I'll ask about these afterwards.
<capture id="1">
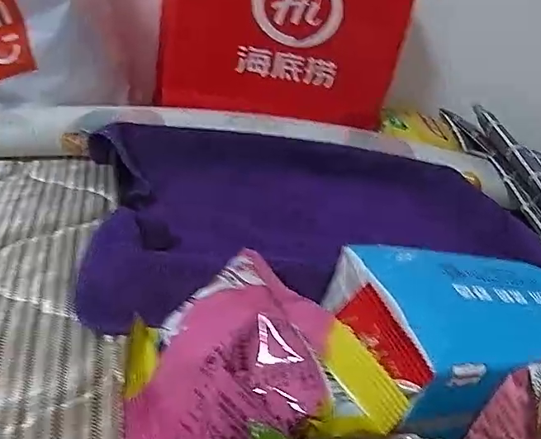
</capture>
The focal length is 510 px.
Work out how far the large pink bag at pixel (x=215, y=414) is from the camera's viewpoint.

About 145 millimetres

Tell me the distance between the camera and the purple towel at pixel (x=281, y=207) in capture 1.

About 388 millimetres

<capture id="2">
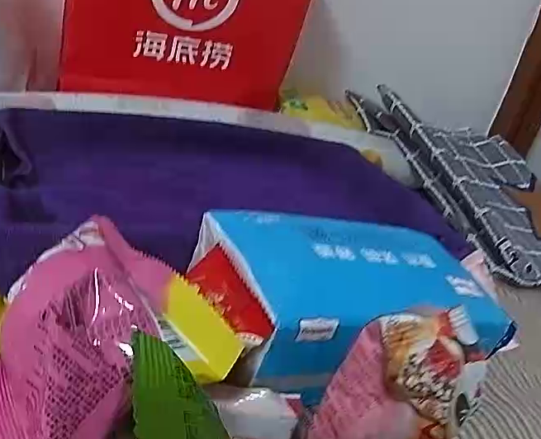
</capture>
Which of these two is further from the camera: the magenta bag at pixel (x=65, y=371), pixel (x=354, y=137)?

Pixel (x=354, y=137)

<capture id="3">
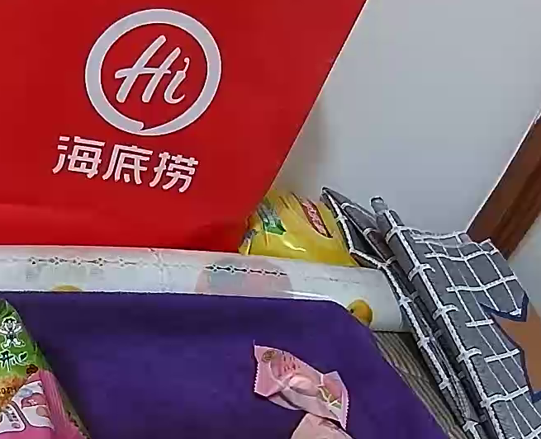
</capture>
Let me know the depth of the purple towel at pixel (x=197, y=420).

About 263 millimetres

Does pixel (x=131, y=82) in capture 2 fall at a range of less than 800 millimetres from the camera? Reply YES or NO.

YES

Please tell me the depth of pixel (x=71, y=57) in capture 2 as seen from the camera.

About 447 millimetres

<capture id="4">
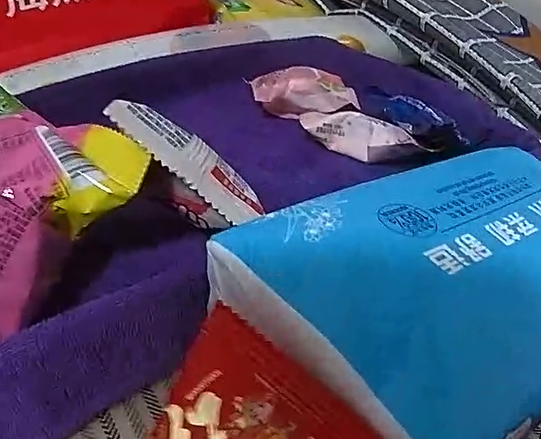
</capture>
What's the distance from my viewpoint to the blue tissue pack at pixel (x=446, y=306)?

About 109 millimetres

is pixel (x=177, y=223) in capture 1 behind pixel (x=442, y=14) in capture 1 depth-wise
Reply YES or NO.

NO

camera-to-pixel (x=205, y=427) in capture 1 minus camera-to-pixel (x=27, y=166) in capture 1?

About -239 millimetres

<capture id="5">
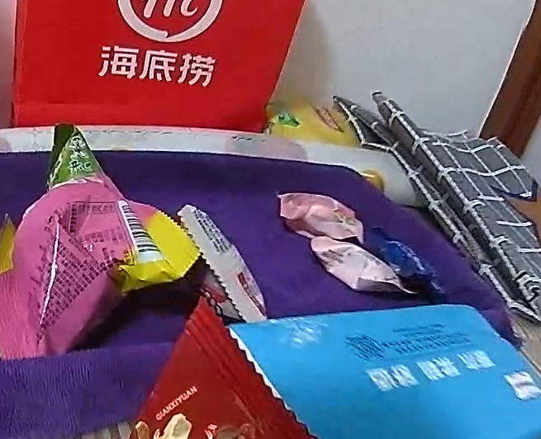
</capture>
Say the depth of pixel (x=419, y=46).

About 645 millimetres

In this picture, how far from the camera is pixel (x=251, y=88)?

About 451 millimetres

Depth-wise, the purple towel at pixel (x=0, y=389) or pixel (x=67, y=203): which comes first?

The purple towel at pixel (x=0, y=389)

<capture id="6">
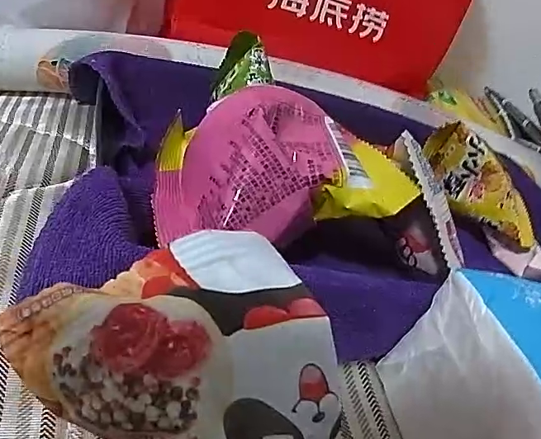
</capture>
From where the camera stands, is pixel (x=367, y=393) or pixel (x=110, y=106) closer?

Pixel (x=367, y=393)

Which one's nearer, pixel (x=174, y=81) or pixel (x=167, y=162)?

Pixel (x=167, y=162)

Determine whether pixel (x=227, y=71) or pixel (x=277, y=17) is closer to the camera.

Pixel (x=227, y=71)

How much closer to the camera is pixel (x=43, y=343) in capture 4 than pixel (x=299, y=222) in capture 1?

250 millimetres

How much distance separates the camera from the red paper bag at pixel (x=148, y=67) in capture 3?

About 295 millimetres

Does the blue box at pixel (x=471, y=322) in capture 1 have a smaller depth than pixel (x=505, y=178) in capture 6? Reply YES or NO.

YES

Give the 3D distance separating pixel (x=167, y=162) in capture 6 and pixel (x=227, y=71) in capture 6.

About 96 millimetres

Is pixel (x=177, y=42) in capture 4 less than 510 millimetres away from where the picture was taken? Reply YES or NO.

YES

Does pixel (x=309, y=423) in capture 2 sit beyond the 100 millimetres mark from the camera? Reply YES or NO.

YES

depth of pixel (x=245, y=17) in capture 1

About 453 millimetres

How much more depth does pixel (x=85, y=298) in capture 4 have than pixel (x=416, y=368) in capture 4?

About 80 millimetres

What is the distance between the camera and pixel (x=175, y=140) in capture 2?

About 438 millimetres

